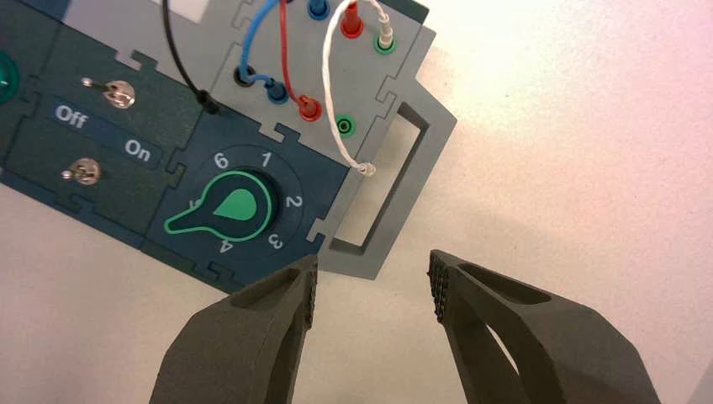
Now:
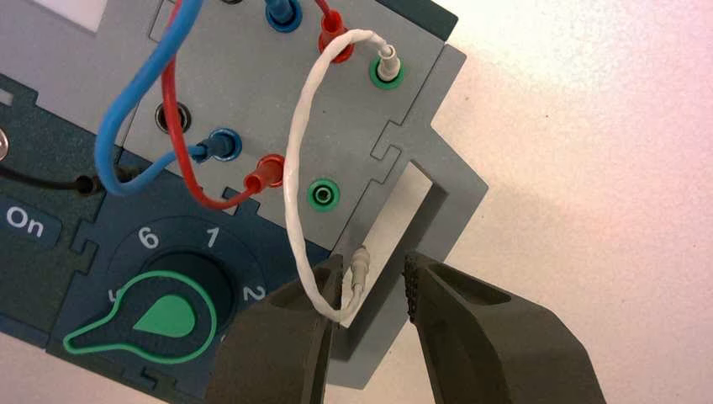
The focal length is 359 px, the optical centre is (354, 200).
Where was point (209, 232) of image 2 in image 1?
[264, 156]
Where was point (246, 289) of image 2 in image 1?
[288, 198]
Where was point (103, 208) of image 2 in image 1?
[192, 139]
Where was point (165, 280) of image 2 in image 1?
[238, 177]
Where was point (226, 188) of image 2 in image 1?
[277, 124]
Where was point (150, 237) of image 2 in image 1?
[222, 160]
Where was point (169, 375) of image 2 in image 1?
[228, 268]
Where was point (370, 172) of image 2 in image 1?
[375, 110]
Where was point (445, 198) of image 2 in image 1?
[426, 129]
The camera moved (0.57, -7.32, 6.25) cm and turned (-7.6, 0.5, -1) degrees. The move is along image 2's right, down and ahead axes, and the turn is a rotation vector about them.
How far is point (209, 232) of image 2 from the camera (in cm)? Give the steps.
Same point in image 1: (264, 156)
Lens distortion: small
Without the rotation = (264, 156) rotated by (7.6, -0.5, 1) degrees = (260, 105)
Disparity in y = 105 - 232 = -127 px
Pixels from centre = 105 - 200 = -95 px
Depth = (focal length * move down - pixels from centre * move ahead) / disparity = (359 * (-7.32) - (-95) * 6.25) / (-127) = (-2627.88 - (-593.75)) / (-127) = -2034.13 / (-127) = 16.0 cm
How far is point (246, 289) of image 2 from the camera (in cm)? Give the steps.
Same point in image 1: (288, 198)
Lens distortion: small
Without the rotation = (288, 198) rotated by (7.6, -0.5, 1) degrees = (285, 149)
Disparity in y = 149 - 289 = -140 px
Pixels from centre = 149 - 200 = -51 px
Depth = (focal length * move down - pixels from centre * move ahead) / disparity = (359 * (-7.32) - (-51) * 6.25) / (-140) = (-2627.88 - (-318.75)) / (-140) = -2309.13 / (-140) = 16.5 cm
